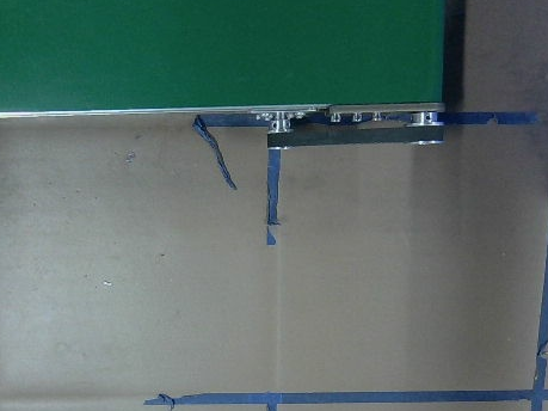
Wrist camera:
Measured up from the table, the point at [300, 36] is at 3 inches.
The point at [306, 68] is 3 inches above the table.
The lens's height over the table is 18 inches.
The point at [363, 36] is 3 inches above the table.
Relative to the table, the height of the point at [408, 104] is 3 inches.
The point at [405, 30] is 3 inches above the table.
